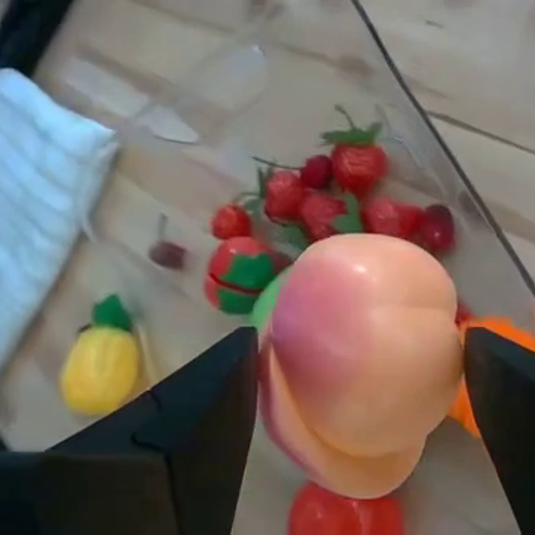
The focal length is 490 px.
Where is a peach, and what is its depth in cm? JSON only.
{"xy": [360, 360], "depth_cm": 9.7}
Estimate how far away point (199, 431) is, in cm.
6.7
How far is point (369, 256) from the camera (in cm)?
10.6
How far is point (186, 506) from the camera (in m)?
0.063
